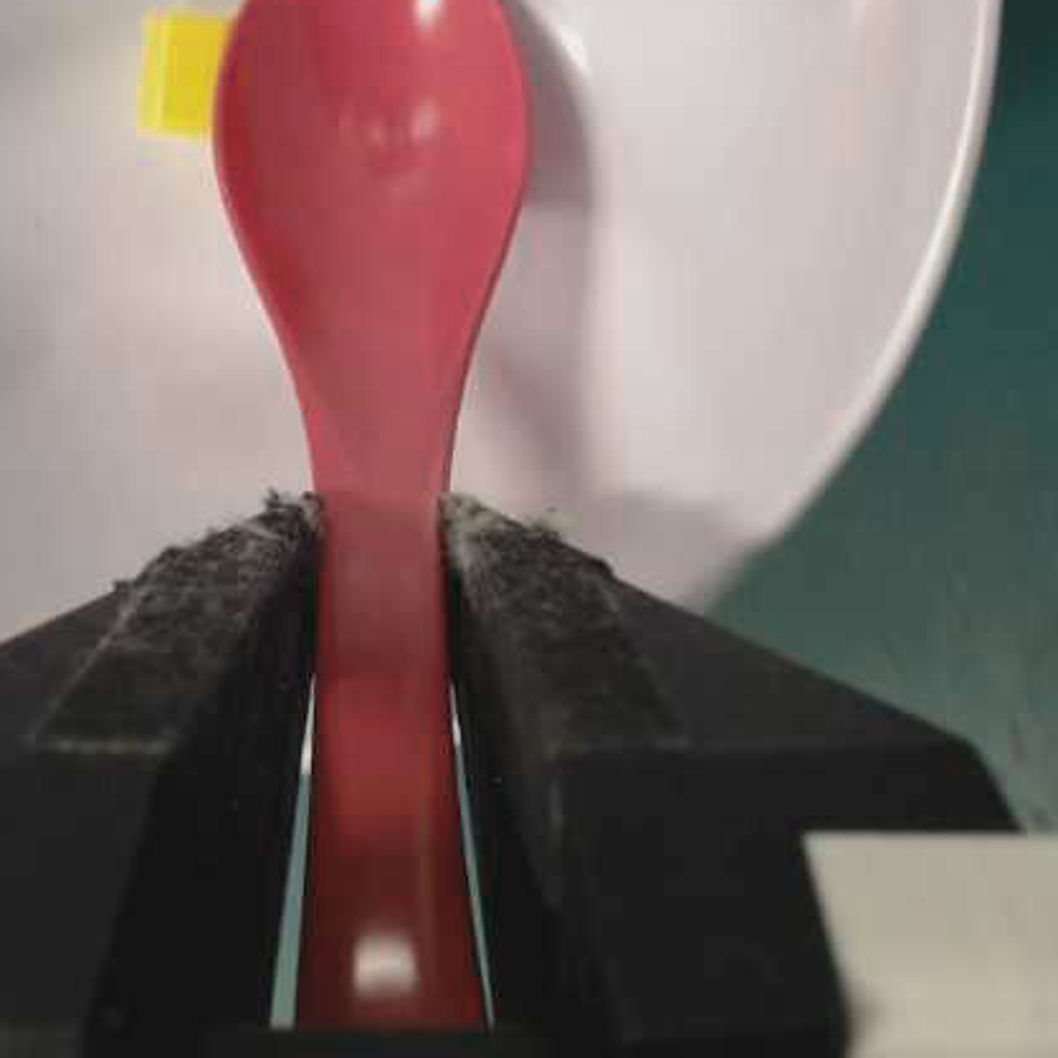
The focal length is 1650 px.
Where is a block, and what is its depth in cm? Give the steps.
Position in the image: (178, 77)
Endpoints: (169, 135), (190, 10)
Span in pixels = sqrt((190 - 169)^2 + (135 - 10)^2) = 127 px
True span ≈ 1.7 cm
Depth = focal length * true span / span in pixels = 1650 * 1.7 / 127 = 22.1 cm
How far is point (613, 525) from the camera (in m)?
0.193
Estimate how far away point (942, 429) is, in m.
0.238
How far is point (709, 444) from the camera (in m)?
0.187
